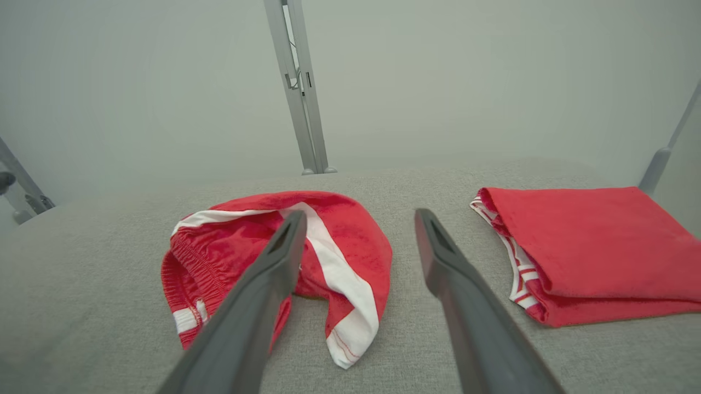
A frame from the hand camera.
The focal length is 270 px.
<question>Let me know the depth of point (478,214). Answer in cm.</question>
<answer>Roughly 33.9 centimetres from the viewpoint.</answer>
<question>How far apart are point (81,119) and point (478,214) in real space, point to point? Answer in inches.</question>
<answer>Just about 41.9 inches.</answer>
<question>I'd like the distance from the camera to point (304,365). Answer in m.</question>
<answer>I'd estimate 0.211 metres.</answer>
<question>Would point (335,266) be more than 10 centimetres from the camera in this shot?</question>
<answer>Yes</answer>
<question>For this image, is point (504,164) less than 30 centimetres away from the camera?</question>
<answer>No</answer>
